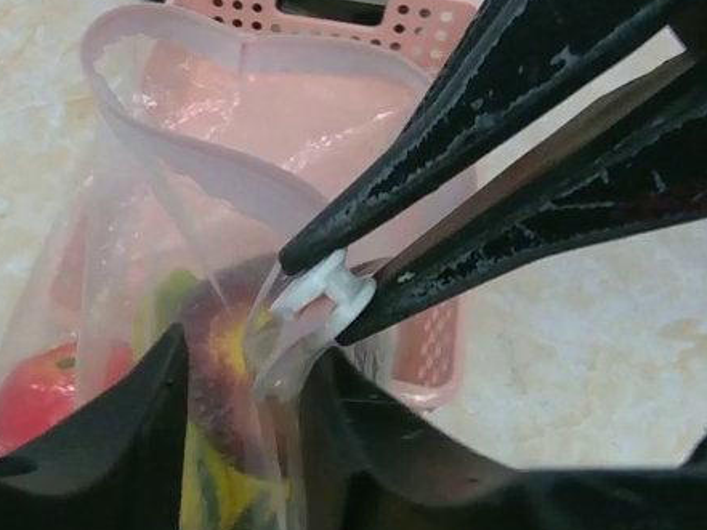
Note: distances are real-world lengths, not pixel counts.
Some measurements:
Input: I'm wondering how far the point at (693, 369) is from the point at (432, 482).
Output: approx. 42.2 cm
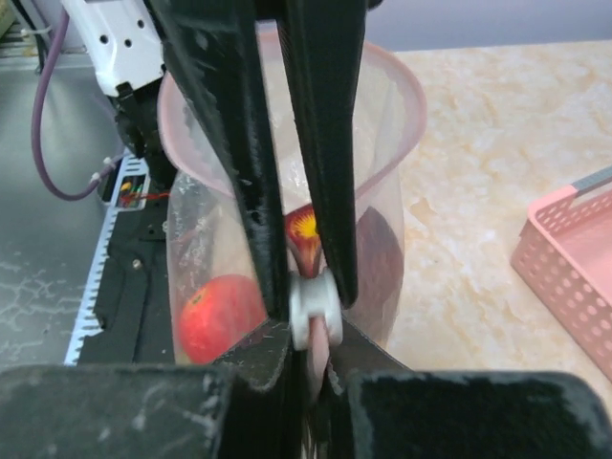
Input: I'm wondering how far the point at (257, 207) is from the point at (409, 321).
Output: approx. 36.7 cm
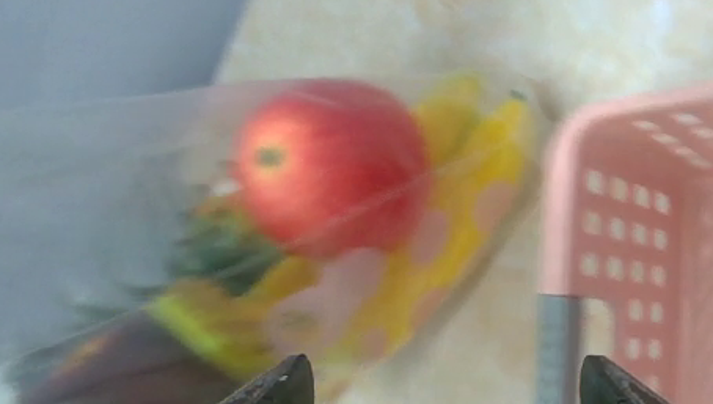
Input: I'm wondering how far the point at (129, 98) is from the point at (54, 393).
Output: approx. 47.2 cm
